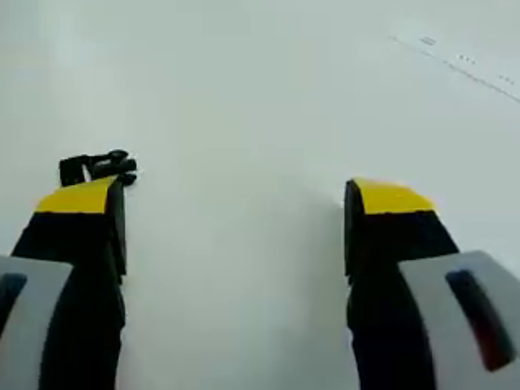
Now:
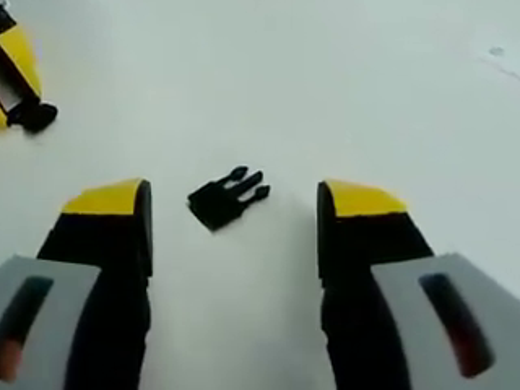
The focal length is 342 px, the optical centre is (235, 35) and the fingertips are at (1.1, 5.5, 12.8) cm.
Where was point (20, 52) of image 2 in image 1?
out of view
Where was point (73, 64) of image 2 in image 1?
[11, 54]
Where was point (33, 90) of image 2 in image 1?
out of view
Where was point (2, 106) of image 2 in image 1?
out of view
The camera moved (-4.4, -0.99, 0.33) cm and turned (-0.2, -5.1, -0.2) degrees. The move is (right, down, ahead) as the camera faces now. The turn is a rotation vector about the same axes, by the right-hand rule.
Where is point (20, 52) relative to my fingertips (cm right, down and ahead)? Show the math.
Match in image 1: out of view, so can't triangulate
Depth by eye ~ 17.0 cm
Right of the camera ~ -12.5 cm
Down from the camera ~ 1.0 cm
From the fingertips = (right, down, depth) - fingertips = (-12.5, 1.0, 17.0) - (1.1, 5.5, 12.8) = (-13.6, -4.5, 4.2) cm
Between the fingers? no
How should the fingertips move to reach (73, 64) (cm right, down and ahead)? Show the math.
Match in image 1: (11, 54)
Lens distortion: too large to triangulate
Depth by eye ~ 21.6 cm
Right of the camera ~ -11.1 cm
Down from the camera ~ 2.0 cm
From the fingertips = (right, down, depth) - fingertips = (-11.1, 2.0, 21.6) - (1.1, 5.5, 12.8) = (-12.2, -3.5, 8.8) cm
Between the fingers? no
